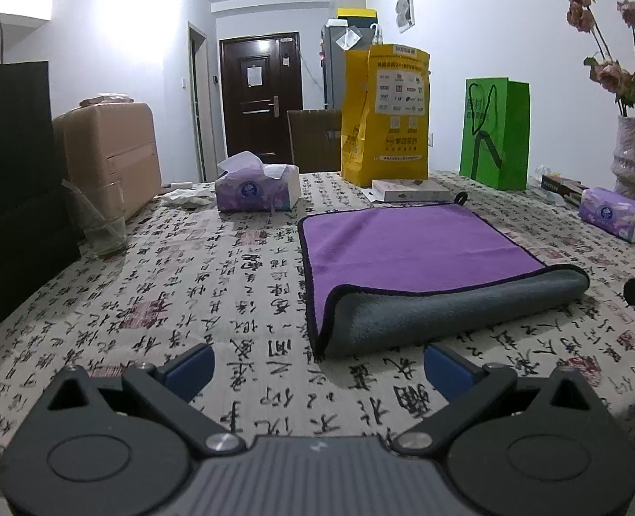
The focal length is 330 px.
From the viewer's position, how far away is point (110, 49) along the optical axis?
208.6cm

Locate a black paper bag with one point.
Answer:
[9,183]

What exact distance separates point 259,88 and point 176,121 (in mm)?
1986

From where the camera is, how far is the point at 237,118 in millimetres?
4452

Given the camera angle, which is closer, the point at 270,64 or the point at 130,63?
the point at 130,63

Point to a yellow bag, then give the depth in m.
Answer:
(385, 113), 0.607 m

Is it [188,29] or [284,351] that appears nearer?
[284,351]

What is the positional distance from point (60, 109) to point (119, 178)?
116.03 inches

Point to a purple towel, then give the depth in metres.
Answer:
(409, 245), 0.398 metres

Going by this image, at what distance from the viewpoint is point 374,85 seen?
0.590 meters

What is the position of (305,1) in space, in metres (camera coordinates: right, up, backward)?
(-0.178, 3.602, -3.567)

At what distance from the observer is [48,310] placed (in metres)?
0.292

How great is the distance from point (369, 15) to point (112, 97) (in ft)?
10.452

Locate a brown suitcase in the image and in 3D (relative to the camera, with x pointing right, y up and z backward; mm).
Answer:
(111,156), at (-353, 175, -464)

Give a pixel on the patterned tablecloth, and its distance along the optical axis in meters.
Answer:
(167, 288), 0.335 meters

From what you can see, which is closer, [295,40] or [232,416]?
[232,416]

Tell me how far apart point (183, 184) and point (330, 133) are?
74.4 centimetres

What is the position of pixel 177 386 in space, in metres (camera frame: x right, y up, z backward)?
(-0.050, -0.045, -0.103)

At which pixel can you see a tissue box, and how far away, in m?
(256, 186), 0.536 m

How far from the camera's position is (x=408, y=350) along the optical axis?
236 millimetres

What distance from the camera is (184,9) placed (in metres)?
2.570

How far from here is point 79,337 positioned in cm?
25.3

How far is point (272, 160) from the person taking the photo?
4.717 meters
